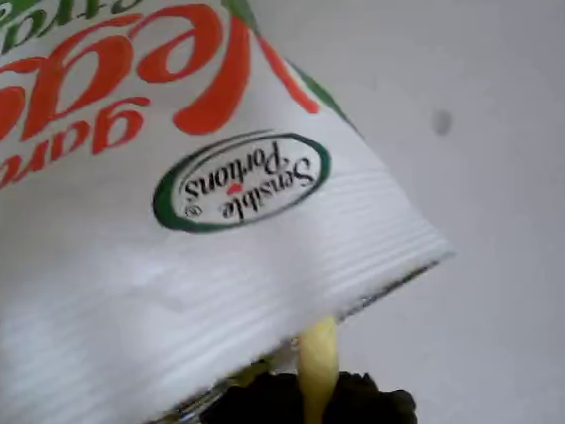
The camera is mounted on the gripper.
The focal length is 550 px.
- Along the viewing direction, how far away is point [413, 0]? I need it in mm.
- 164 millimetres.
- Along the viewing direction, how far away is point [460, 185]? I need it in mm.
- 153 millimetres.
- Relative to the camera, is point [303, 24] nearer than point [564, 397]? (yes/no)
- No.
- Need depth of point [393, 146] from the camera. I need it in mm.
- 160 millimetres.
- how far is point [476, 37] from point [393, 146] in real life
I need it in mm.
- 46 millimetres.
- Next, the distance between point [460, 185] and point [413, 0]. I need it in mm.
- 63 millimetres.
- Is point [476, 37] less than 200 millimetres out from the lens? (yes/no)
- Yes.
